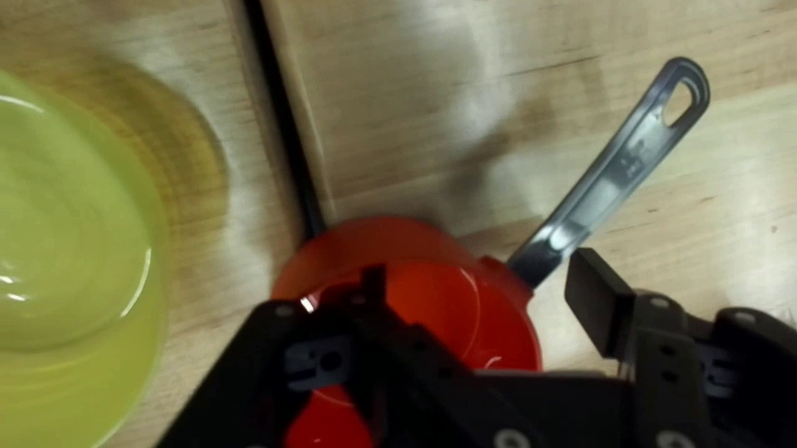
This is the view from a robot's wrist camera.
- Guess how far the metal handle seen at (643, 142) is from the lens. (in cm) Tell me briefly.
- Depth: 13.7 cm.
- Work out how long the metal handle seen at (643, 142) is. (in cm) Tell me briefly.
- Looks like 8.3 cm.
